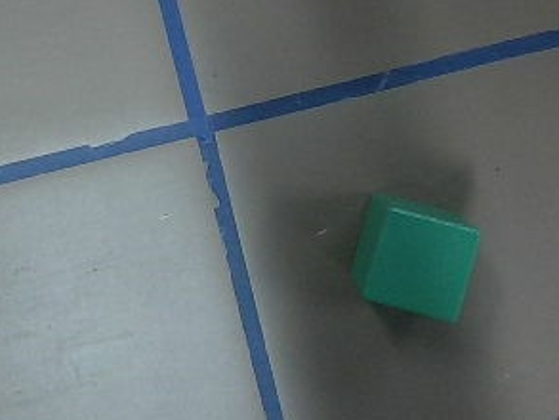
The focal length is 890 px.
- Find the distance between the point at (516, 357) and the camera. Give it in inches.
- It's roughly 20.9 in from the lens.
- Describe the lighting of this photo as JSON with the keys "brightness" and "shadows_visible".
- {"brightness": "dim", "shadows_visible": true}
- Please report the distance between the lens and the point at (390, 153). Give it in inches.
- Estimated at 19.6 in.
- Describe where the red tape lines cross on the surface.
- The tape lines are blue, not red, and they cross in the upper left part of the photo.
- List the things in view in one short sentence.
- A green block and crossing strips of blue tape are on a grey surface.
